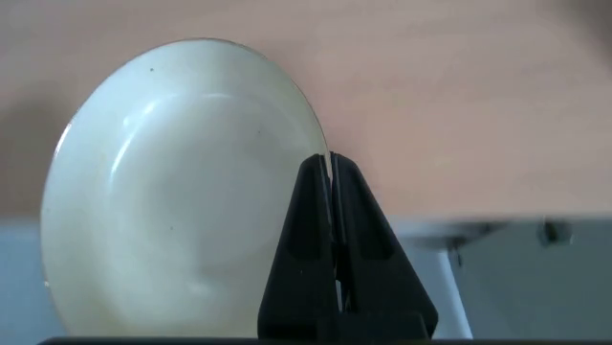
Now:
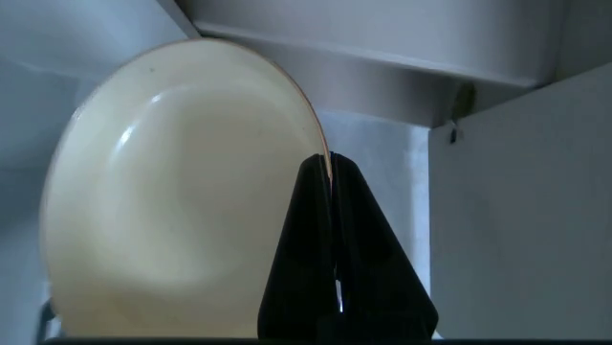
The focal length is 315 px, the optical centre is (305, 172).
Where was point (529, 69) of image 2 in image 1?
[475, 227]
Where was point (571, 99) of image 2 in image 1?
[499, 246]
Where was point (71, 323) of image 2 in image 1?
out of view
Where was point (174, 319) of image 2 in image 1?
out of view
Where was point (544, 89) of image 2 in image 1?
[489, 237]
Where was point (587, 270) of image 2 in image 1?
out of view
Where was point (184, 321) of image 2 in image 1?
out of view
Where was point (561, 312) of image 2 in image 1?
out of view
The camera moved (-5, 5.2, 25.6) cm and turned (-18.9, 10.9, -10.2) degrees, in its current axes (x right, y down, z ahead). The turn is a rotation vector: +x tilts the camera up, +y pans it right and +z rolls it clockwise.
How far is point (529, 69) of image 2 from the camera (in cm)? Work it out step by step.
In image 1: (475, 227)
Lens distortion: small
Without the rotation = (475, 227) rotated by (18.9, -10.9, 10.2) degrees = (400, 144)
Parallax in x = 400 - 529 = -129 px
Pixels from centre = 400 - 305 = 95 px
Depth = (focal length · move right - pixels from centre · move ahead) / parallax = (315 · (-5) - 95 · 25.6) / (-129) = (-1575 - 2432) / (-129) = -4007 / (-129) = 31.1 cm
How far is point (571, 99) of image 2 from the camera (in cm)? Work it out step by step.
In image 1: (499, 246)
Lens distortion: small
Without the rotation = (499, 246) rotated by (18.9, -10.9, 10.2) degrees = (414, 163)
Parallax in x = 414 - 571 = -157 px
Pixels from centre = 414 - 305 = 109 px
Depth = (focal length · move right - pixels from centre · move ahead) / parallax = (315 · (-5) - 109 · 25.6) / (-157) = (-1575 - 2790.4) / (-157) = -4365.4 / (-157) = 27.8 cm
